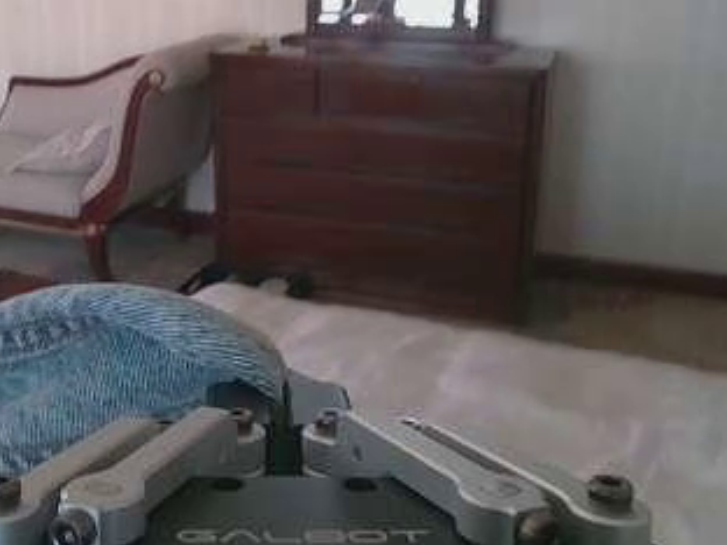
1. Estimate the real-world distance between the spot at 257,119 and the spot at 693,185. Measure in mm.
The spot at 693,185 lies at a distance from the spot at 257,119 of about 1598 millimeters.
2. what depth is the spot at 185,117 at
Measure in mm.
In camera coordinates, the spot at 185,117 has a depth of 3406 millimeters.
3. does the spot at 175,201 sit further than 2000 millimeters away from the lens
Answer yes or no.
Yes
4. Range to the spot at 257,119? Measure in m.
The spot at 257,119 sits 3.258 meters from the camera.
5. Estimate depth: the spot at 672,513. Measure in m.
The estimated depth of the spot at 672,513 from the camera is 1.272 meters.
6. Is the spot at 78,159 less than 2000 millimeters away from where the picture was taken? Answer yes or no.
No
